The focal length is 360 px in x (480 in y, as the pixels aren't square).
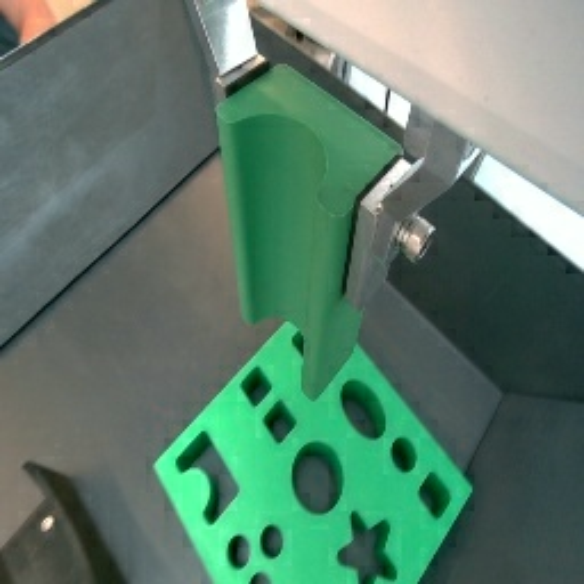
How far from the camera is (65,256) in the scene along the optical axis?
48.4 centimetres

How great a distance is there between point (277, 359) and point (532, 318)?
0.277 m

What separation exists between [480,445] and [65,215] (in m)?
0.575

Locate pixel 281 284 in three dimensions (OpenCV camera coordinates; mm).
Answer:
(-2, -3, 175)

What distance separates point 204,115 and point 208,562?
1.554 feet

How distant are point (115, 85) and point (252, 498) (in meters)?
0.457

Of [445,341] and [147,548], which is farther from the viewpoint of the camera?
[445,341]

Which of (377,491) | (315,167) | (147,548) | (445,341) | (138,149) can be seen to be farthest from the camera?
(138,149)

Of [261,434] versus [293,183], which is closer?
[293,183]

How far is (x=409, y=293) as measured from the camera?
0.483 meters

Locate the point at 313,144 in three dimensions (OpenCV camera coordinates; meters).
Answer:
(0.010, -0.039, 0.127)

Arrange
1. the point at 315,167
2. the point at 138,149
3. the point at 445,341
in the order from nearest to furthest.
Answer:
the point at 315,167 → the point at 445,341 → the point at 138,149

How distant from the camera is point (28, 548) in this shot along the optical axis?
37.1cm

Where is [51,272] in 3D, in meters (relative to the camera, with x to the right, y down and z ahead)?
(-0.316, -0.020, 0.477)

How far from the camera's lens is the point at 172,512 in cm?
39.1

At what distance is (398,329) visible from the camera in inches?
18.59

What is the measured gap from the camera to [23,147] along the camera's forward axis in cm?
45.6

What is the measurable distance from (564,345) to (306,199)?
1.196 ft

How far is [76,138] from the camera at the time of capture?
48.5 centimetres

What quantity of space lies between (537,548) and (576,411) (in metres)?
0.123

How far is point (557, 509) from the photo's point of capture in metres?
0.325

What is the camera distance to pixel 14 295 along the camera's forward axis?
458 millimetres
